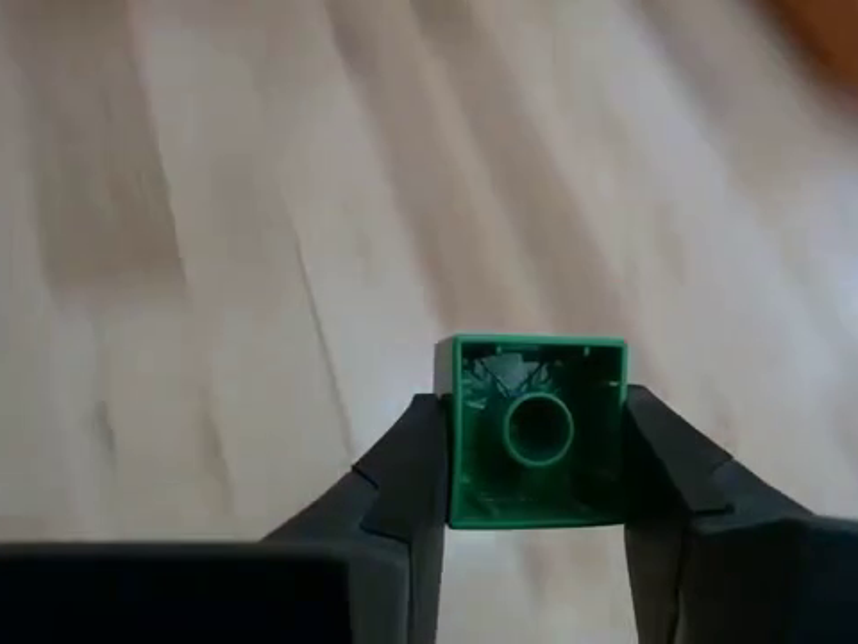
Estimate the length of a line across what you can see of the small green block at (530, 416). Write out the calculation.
Physical size ≈ 3.1 cm
Opposite edges: (530, 335), (530, 528)
Apparent size = 528 - 335 = 193 px
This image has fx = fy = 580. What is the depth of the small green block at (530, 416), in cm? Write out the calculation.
Distance = focal length * physical size / apparent size = 580 * 3.1 / 193 = 9.3 cm
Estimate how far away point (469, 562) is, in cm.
19.3
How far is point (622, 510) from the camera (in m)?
0.071
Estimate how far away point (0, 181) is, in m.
0.207
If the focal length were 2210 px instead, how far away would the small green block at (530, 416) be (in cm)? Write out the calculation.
Distance = focal length * physical size / apparent size = 2210 * 3.1 / 193 = 35.5 cm
